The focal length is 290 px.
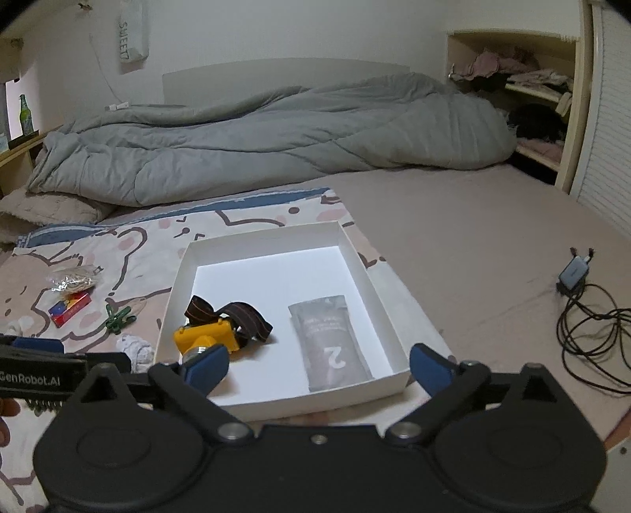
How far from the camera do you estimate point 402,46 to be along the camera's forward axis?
1082 millimetres

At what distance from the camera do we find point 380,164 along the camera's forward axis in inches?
35.01

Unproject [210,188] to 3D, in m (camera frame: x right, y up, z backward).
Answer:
(-0.313, 0.238, -0.756)

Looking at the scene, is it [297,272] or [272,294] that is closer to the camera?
[272,294]

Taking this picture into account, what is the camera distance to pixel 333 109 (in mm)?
959

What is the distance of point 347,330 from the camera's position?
35.2cm

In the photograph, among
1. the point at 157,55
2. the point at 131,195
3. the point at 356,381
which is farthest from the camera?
the point at 157,55

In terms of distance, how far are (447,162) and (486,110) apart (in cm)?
35.1

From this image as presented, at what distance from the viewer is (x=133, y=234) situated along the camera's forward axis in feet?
1.849

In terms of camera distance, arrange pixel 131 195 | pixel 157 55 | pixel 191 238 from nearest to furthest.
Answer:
pixel 191 238 < pixel 131 195 < pixel 157 55

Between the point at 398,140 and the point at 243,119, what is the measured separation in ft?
1.732

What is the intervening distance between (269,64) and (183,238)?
3.158 ft

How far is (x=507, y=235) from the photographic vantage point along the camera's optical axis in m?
0.580

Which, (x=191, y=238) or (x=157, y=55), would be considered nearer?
(x=191, y=238)

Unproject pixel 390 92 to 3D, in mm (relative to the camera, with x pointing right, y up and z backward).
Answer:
(282, 749, -1020)

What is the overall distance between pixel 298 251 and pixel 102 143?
816 mm

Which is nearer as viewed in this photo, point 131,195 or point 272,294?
point 272,294

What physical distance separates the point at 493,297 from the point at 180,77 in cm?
137.7

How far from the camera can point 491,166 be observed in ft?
3.155

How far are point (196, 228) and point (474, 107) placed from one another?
1101 millimetres

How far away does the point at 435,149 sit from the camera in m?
0.875

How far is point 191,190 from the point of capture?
743mm

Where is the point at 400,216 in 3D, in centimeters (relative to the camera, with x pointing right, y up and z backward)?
(18.0, 13.2, -64.9)
